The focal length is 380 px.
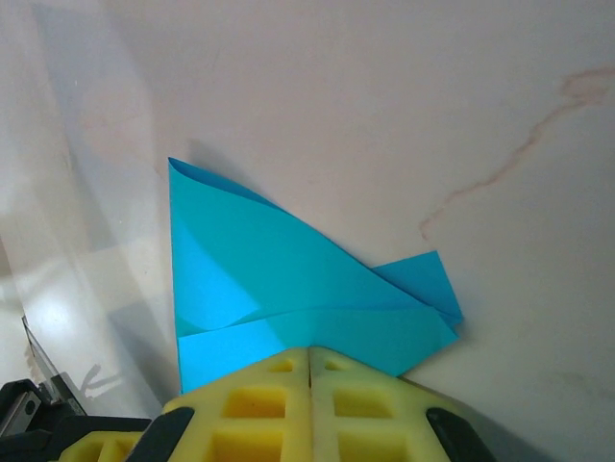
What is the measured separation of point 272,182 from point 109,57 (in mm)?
94

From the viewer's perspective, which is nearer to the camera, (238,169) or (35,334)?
(238,169)

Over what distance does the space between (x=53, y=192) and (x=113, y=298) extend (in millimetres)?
97

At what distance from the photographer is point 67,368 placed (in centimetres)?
41.9

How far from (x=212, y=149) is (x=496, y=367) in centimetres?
8.3

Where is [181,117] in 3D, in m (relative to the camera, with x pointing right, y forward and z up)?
(-0.037, 0.111, 0.033)

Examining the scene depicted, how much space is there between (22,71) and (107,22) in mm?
144

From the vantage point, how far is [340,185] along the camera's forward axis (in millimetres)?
75

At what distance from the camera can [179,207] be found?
113 mm

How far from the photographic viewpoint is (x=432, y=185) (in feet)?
0.201

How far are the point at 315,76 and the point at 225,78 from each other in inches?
1.18

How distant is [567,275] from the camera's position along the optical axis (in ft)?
0.167

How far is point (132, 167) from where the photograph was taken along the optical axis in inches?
5.74

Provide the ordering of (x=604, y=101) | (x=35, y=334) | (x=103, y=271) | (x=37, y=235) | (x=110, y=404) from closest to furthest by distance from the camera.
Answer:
(x=604, y=101), (x=103, y=271), (x=110, y=404), (x=37, y=235), (x=35, y=334)

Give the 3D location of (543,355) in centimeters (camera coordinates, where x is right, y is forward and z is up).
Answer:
(3.5, 5.6, -1.9)

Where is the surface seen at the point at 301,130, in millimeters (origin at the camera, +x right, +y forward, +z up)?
(-1, 78, 21)

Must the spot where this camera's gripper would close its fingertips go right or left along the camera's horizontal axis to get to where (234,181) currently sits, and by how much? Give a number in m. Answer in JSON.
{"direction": "left", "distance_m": 0.020}

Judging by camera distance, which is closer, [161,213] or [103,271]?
[161,213]

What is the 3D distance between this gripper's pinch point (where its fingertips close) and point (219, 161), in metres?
0.059

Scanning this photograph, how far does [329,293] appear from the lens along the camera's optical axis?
82mm

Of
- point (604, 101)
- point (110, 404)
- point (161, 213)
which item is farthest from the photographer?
point (110, 404)

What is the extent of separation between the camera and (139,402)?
0.230m

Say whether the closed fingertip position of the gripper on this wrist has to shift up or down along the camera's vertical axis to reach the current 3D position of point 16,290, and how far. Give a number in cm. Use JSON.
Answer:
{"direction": "down", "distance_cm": 6.3}

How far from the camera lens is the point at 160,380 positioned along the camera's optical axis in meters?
0.187

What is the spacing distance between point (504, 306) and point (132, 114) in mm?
131

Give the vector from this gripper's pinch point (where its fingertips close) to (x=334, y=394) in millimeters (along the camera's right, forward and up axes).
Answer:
(4, -24, 3)

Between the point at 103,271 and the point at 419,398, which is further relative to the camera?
the point at 103,271
